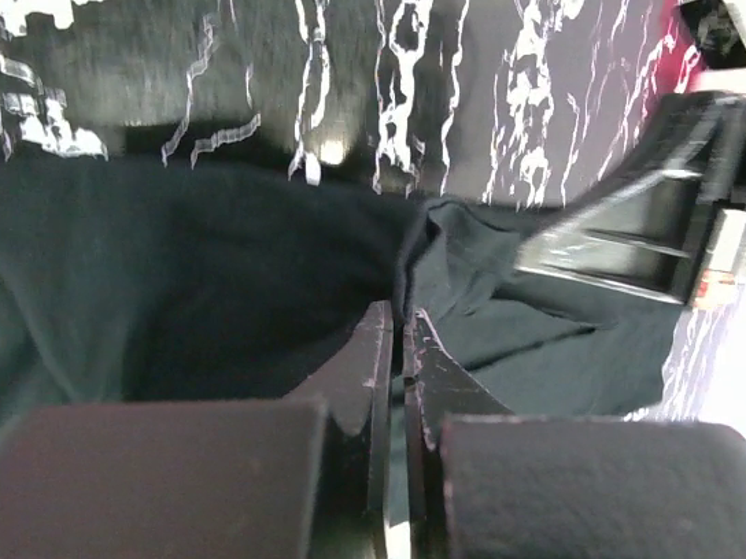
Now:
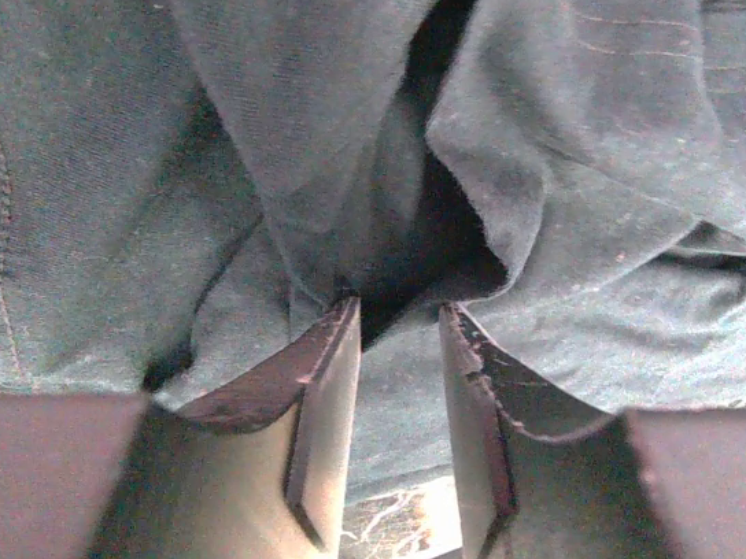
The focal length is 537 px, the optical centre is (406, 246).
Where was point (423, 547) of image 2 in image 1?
out of view
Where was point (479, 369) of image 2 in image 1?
on the gripper
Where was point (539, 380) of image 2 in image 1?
on the gripper
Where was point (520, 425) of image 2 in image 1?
on the gripper
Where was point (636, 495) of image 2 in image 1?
on the gripper
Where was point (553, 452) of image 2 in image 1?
on the gripper
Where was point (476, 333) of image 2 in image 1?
on the gripper
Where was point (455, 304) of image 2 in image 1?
on the gripper
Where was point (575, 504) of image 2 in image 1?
on the gripper
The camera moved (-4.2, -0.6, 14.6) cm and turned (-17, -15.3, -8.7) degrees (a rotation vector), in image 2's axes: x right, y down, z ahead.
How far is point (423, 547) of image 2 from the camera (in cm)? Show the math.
Same point in image 1: out of view, so can't triangulate
Estimated depth ~ 31.6 cm
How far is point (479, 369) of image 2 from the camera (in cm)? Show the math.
Same point in image 1: it moves with the camera, so can't triangulate
Estimated depth ~ 9.5 cm
